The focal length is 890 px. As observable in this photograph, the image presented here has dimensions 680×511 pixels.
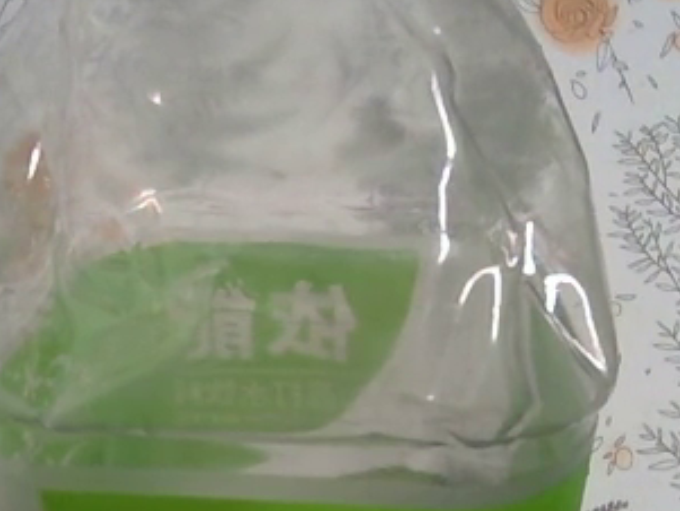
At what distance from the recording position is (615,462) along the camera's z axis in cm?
32.9

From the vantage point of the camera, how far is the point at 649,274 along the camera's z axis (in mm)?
345

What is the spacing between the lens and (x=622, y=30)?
37.1cm

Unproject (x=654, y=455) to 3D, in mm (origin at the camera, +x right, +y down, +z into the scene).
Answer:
(116, 74, 328)

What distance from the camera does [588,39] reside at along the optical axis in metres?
0.372

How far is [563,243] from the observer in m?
0.340

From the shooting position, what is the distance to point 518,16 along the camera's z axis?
0.372 metres

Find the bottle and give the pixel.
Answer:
[272, 385]

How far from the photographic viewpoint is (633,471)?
32.7 cm

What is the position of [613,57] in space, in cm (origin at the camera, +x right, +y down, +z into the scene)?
(10.8, -7.7, 36.9)

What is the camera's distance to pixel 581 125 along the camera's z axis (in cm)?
36.3
